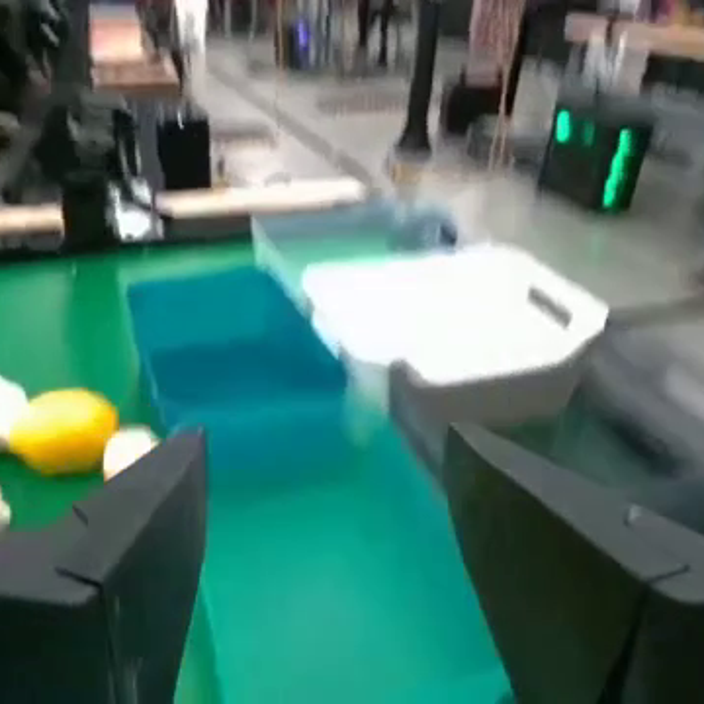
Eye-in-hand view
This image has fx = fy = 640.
Right now, the smooth yellow toy lemon @ (61, 431) is 33 cm from the gripper tips.
